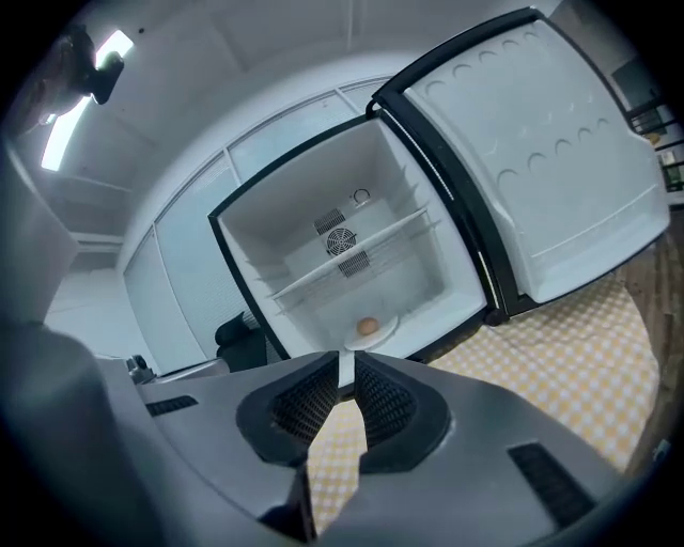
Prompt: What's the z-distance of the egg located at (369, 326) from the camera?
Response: 38.8 centimetres

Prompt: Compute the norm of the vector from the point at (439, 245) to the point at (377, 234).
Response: 13.9 centimetres

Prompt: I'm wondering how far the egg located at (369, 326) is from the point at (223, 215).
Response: 41.1 centimetres

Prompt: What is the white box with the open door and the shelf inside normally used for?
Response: Keeping food and drinks cold

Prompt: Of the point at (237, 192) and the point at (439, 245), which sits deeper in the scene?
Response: the point at (439, 245)

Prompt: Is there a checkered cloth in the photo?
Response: Yes, there is a yellow and white checkered cloth.

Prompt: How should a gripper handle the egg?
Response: Grip it gently and set it down softly, because its shell can crack easily.

